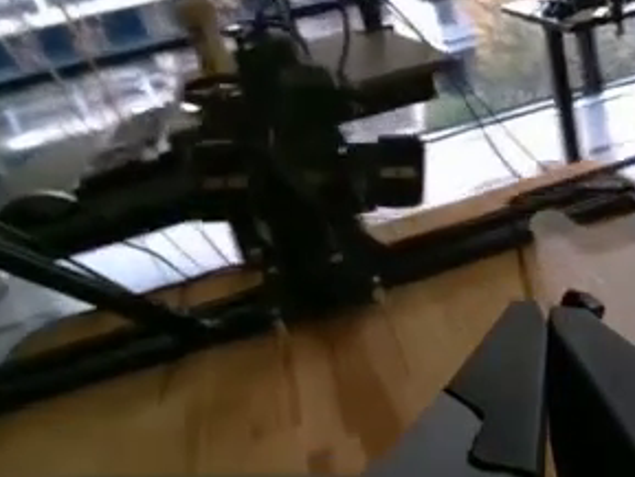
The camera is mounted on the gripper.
Pixel (x=165, y=344) sits 80 centimetres from the camera.
Between pixel (x=313, y=315) and pixel (x=524, y=416), the one that comes first in depth is pixel (x=524, y=416).
Pixel (x=139, y=214) has a depth from the camera of 115 centimetres.
Pixel (x=508, y=295) is at a depth of 70 centimetres.
Looking through the camera, pixel (x=480, y=36) is about 344 centimetres away.
From where the picture was taken, pixel (x=587, y=14) is about 236 centimetres away.
